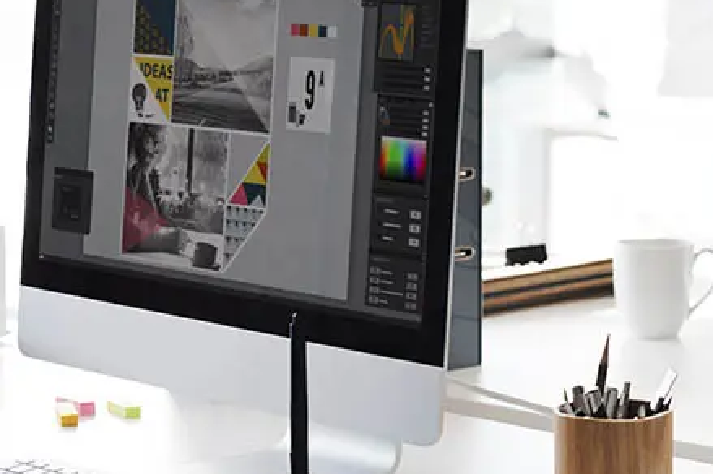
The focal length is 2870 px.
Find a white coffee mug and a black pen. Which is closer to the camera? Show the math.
White coffee mug: pixel (658, 284), depth ≈ 297.4 cm
Black pen: pixel (603, 369), depth ≈ 201.8 cm
Comparison: 201.8 < 297.4
Closer: black pen
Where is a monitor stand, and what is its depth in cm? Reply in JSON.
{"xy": [272, 465], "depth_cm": 224.9}
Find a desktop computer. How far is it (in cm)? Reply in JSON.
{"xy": [249, 169], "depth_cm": 218.0}
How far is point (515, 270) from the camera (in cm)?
320.2
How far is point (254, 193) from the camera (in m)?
2.179
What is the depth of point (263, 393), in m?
2.198
